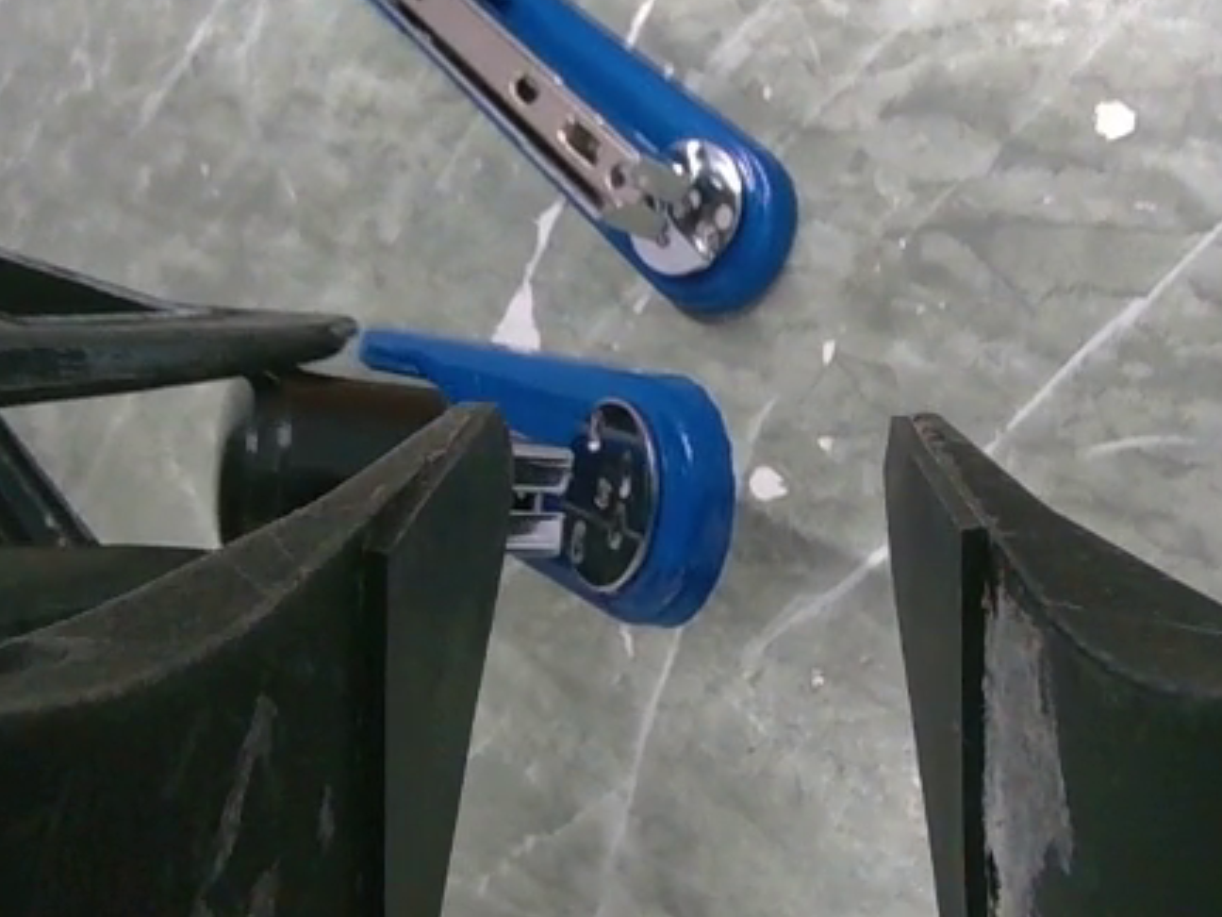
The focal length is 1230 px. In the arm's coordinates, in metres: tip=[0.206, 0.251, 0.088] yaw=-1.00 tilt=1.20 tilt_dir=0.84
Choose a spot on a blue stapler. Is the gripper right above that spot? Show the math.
Blue stapler: at (657, 168)
Where the gripper would land: (984, 491)
Gap right in the picture ≈ -0.052 m
Gap up in the picture ≈ 0.062 m
Picture right, in the arm's axes = (cos(yaw), sin(yaw)) = (cos(-1.00), sin(-1.00)) = (0.540, -0.841)
Picture up, in the arm's axes = (-sin(yaw), cos(yaw)) = (0.841, 0.540)
Move = gap right × picture right + gap up × picture up = -0.052 × (0.540, -0.841) + 0.062 × (0.841, 0.540) = (0.024, 0.077) m
New position = tip + move = (0.206, 0.251) + (0.024, 0.077) = (0.230, 0.328) m
Distance to move = √(0.024² + 0.077²) = 0.081 m
Lined up (within 0.02 m)? 0.081 ≥ 0.02, so no
